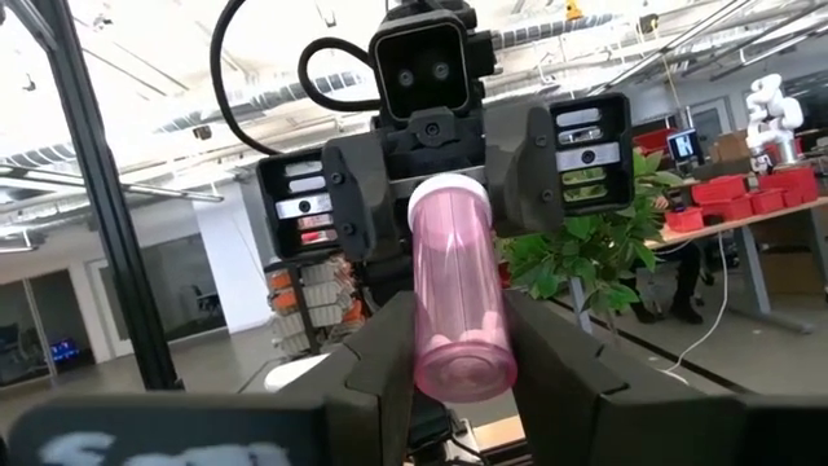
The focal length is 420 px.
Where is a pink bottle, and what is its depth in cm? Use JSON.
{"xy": [467, 368], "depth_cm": 9.8}
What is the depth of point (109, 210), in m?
0.594
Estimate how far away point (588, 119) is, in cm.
19.9
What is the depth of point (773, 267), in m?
2.807
